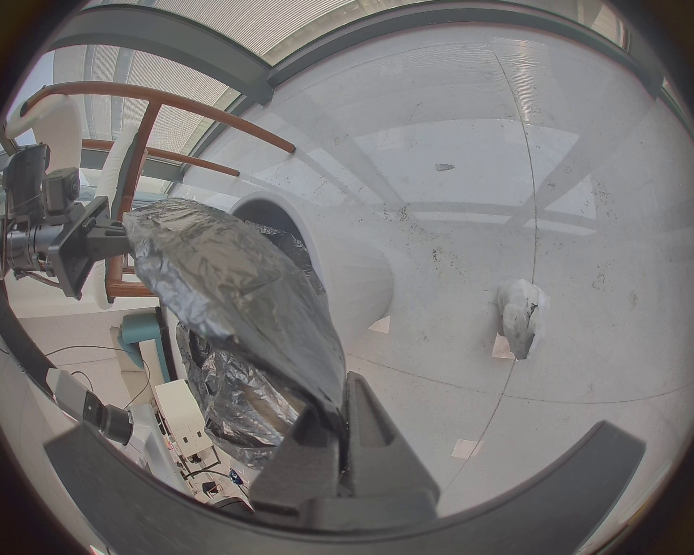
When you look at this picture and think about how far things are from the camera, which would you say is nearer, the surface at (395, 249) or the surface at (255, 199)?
The surface at (255, 199)
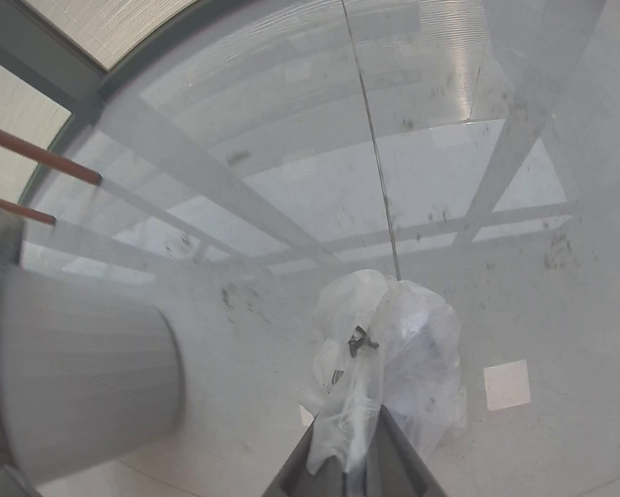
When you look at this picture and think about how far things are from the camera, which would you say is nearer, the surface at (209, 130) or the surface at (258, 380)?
The surface at (258, 380)
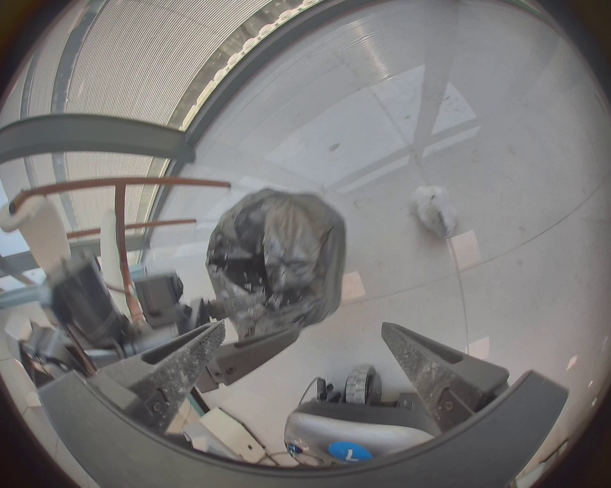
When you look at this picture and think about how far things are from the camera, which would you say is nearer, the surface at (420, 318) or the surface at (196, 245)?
The surface at (420, 318)
